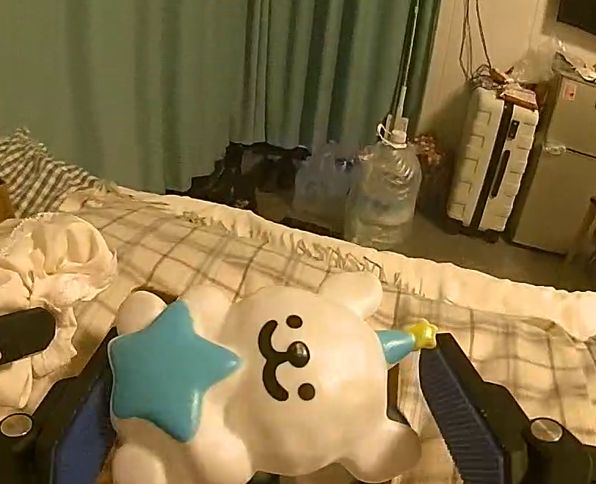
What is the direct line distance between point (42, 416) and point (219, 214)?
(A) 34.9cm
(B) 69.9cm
B
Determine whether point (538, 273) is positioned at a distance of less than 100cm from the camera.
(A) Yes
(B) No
B
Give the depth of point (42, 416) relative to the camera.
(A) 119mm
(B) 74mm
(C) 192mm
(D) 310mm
B
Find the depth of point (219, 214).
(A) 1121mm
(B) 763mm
B
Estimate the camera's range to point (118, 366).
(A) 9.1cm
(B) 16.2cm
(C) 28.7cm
A
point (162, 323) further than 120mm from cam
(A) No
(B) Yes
A
